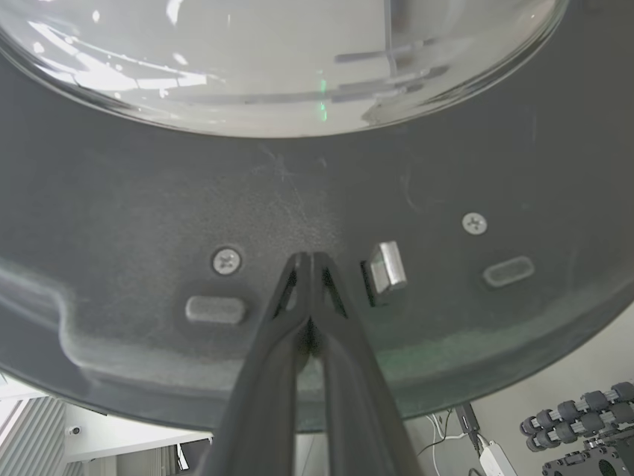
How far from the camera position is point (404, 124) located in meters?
0.157

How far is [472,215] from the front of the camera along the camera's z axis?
5.44 inches

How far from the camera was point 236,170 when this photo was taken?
0.141 metres

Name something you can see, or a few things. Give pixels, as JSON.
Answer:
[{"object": "latch", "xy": [386, 267]}]

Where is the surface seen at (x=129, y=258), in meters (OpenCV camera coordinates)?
(-0.065, 0.007, 0.124)

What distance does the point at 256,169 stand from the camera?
142 mm

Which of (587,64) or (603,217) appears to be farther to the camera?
(587,64)

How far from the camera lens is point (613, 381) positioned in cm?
48.8

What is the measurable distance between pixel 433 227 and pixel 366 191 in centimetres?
2.8

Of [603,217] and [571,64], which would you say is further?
[571,64]

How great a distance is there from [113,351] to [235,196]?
6.6cm

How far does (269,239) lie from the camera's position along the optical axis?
5.09 inches

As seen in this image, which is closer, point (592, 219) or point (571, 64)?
point (592, 219)

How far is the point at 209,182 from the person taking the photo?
0.138m

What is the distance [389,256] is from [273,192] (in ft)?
0.159

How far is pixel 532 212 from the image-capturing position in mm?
140

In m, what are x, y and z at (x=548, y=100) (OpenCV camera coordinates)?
(0.099, -0.059, 0.158)

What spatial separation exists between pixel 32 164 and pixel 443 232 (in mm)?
161
